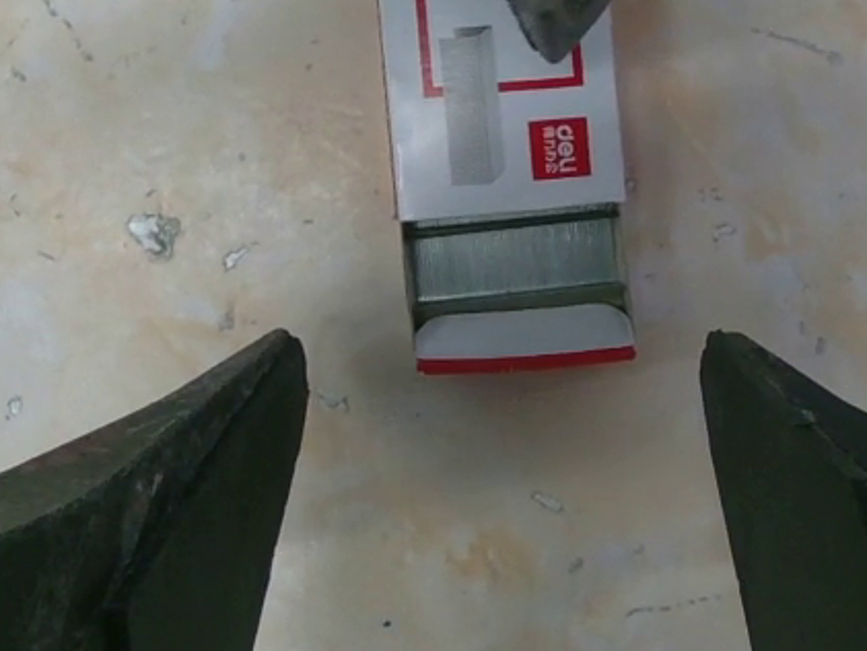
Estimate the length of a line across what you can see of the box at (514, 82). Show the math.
Real size ≈ 3.8 cm
Edges: (388, 94), (612, 74)
Size in the image = √((612 − 388)² + (94 − 74)²) = 225 px
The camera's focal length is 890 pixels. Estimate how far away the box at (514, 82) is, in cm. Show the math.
Depth = focal length × real size ÷ size in the image = 890 × 3.8 ÷ 225 = 15.0 cm
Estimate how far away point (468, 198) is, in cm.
14.9
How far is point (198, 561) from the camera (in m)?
0.099
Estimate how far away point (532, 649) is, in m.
0.164
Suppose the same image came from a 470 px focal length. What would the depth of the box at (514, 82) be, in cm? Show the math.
Depth = focal length × real size ÷ size in the image = 470 × 3.8 ÷ 225 = 7.9 cm
